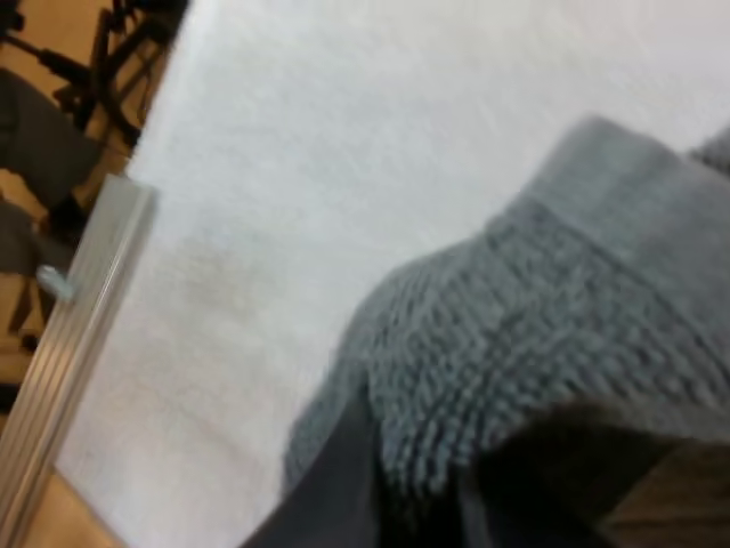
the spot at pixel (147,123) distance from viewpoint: 68 cm.
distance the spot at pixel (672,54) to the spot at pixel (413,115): 16 cm.
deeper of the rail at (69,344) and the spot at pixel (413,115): The rail at (69,344).
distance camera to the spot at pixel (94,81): 237 cm.
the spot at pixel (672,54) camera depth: 35 cm.
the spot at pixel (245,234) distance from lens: 53 cm.
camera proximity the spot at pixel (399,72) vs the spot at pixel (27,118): The spot at pixel (399,72).
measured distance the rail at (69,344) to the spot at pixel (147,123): 22 cm.
